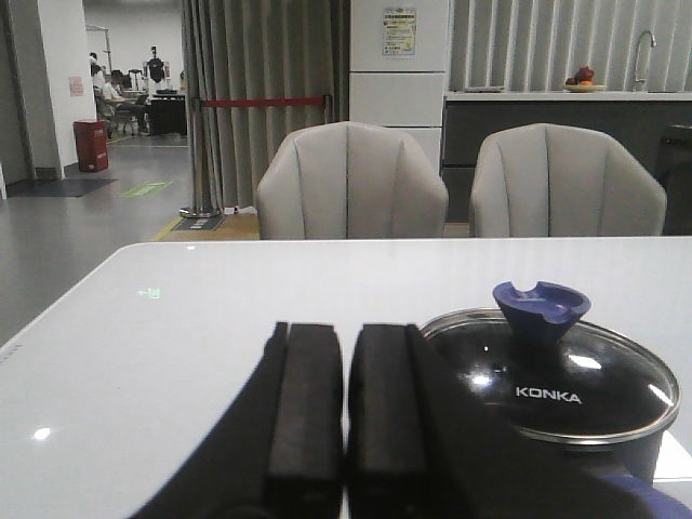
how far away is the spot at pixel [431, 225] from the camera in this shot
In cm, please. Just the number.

131.7

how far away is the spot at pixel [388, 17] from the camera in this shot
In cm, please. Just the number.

302.6

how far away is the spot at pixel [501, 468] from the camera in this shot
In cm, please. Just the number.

7.1

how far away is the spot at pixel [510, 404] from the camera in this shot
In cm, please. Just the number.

30.6

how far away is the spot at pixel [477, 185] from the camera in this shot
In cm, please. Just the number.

131.1

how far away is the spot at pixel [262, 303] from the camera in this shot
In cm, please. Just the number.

67.7

